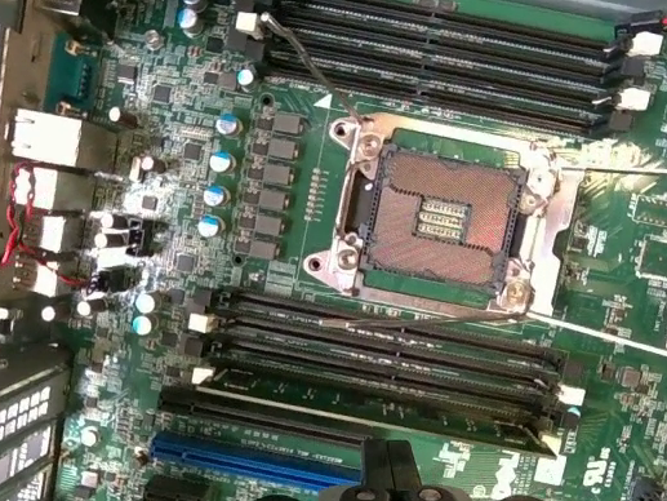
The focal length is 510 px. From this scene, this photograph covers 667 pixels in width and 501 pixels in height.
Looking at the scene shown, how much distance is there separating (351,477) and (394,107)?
15.4 centimetres

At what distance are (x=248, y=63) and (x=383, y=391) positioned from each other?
146 millimetres

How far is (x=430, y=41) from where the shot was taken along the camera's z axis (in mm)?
203

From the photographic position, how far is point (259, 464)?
0.208 m

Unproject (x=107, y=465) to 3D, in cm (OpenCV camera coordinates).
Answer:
(-9.9, 9.5, 22.2)

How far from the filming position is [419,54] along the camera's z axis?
0.204 metres

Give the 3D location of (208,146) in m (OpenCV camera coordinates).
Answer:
(-0.052, -0.043, 0.213)

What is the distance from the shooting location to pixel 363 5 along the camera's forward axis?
0.204 m

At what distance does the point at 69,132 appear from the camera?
0.186 meters

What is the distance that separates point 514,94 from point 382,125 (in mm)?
54

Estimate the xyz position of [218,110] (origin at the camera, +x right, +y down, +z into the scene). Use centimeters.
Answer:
(-4.7, -5.8, 21.2)

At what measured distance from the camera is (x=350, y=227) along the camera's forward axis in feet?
0.692

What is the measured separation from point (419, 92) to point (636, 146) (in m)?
0.091

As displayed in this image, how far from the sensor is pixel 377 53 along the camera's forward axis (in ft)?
0.671

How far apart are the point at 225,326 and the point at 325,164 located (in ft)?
0.254

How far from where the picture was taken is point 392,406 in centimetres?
20.2

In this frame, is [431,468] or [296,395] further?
[431,468]

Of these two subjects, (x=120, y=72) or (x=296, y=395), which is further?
(x=120, y=72)

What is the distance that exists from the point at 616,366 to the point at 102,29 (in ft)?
0.820

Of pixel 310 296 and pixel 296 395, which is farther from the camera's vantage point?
pixel 310 296

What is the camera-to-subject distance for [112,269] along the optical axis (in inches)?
8.21
